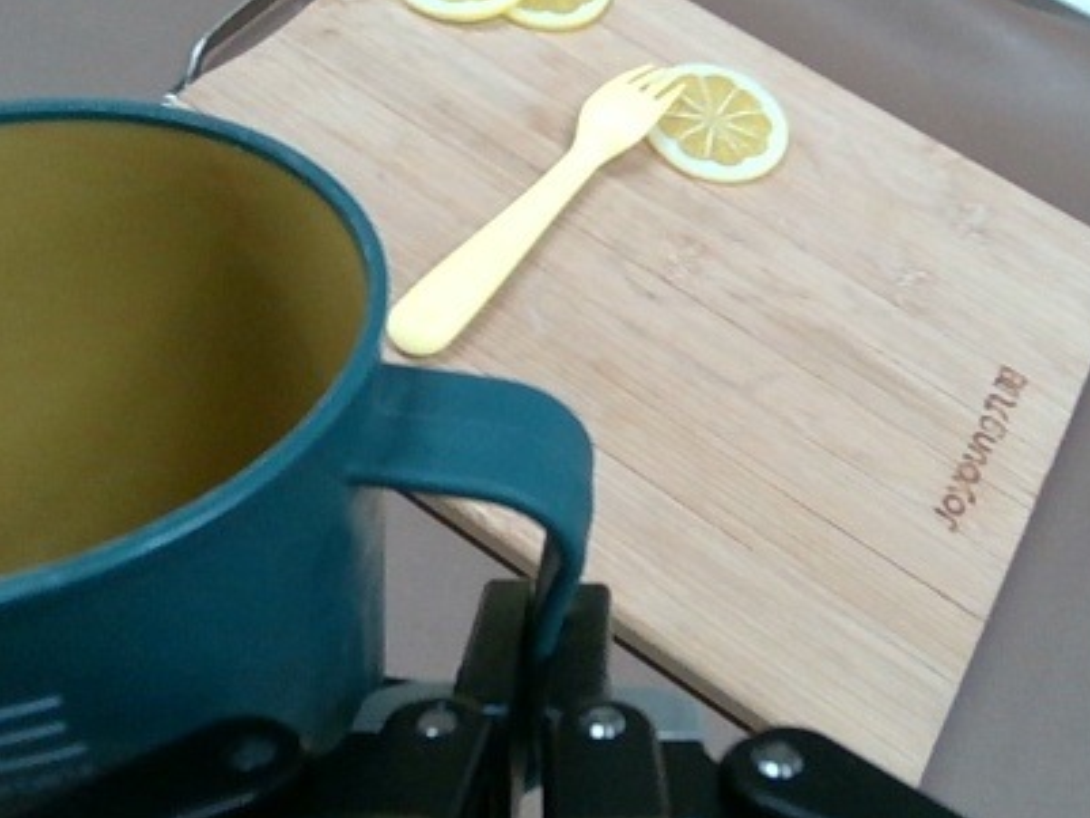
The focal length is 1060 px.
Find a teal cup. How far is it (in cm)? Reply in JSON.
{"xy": [74, 417], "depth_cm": 14.7}
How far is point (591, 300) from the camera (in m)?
0.361
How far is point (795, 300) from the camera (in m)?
0.375
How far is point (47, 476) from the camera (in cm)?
14.9
